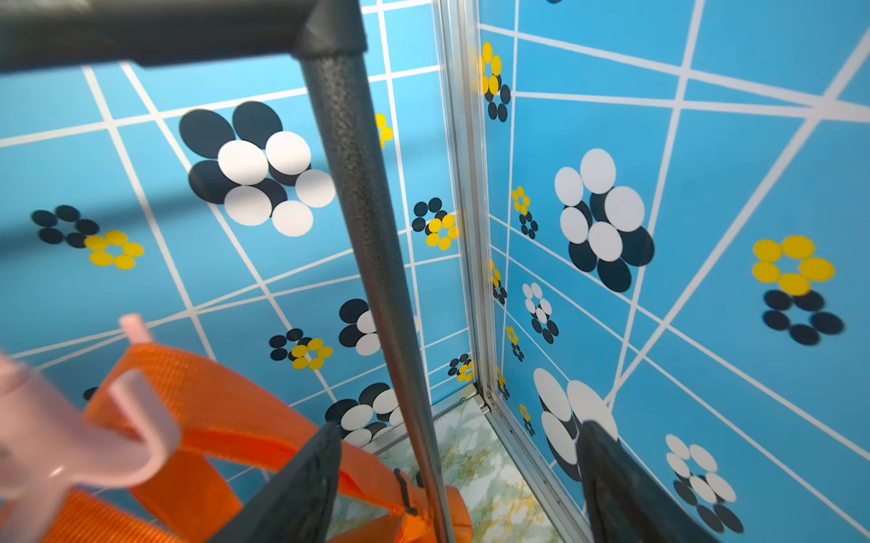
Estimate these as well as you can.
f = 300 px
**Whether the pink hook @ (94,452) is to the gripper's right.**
No

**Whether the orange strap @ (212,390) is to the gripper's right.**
No

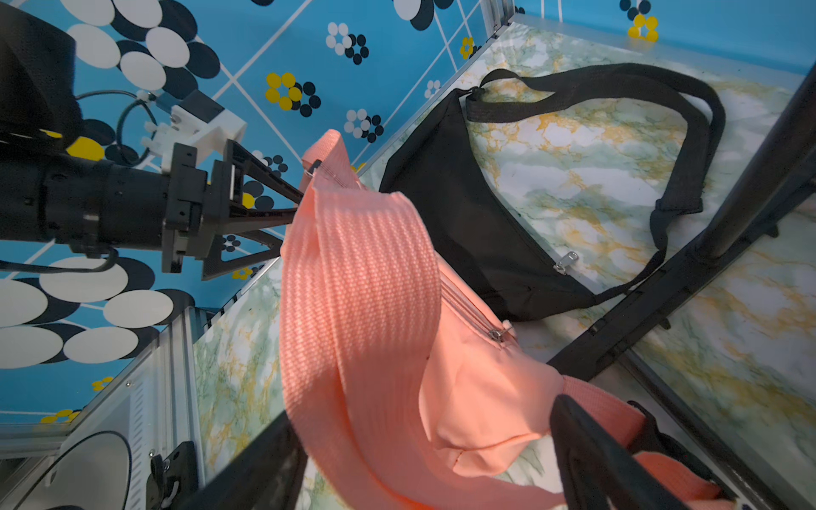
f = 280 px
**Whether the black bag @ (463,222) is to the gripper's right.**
Yes

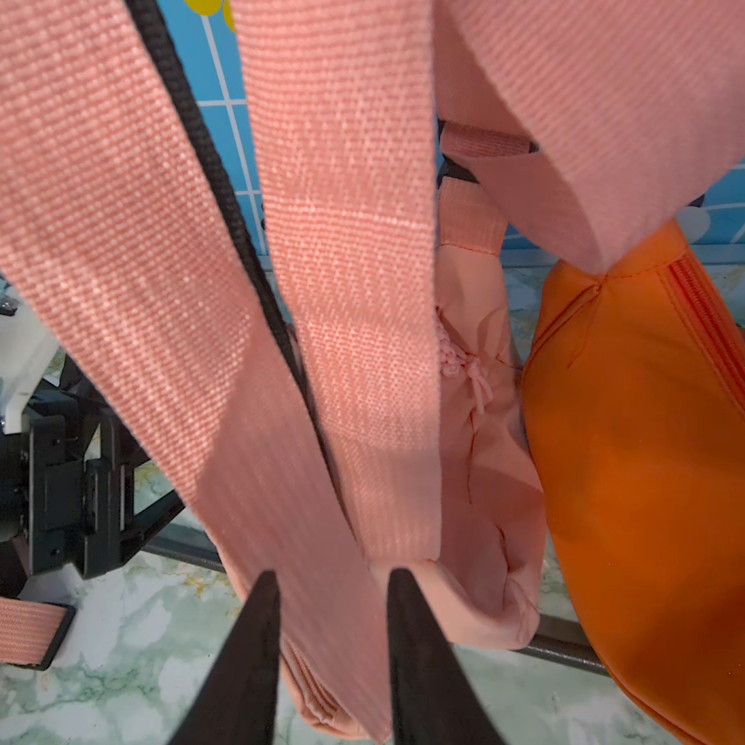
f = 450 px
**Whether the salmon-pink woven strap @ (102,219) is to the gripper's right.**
No

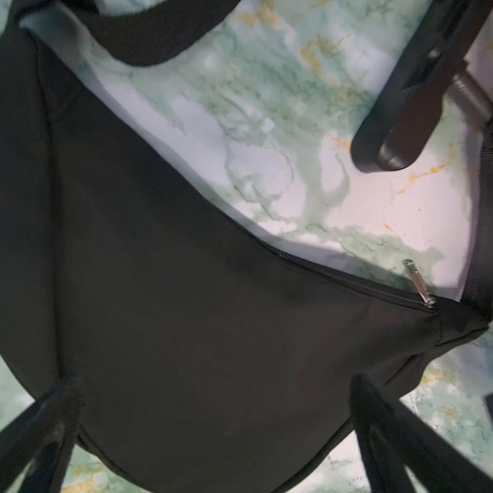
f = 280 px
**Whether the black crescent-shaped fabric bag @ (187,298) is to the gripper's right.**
No

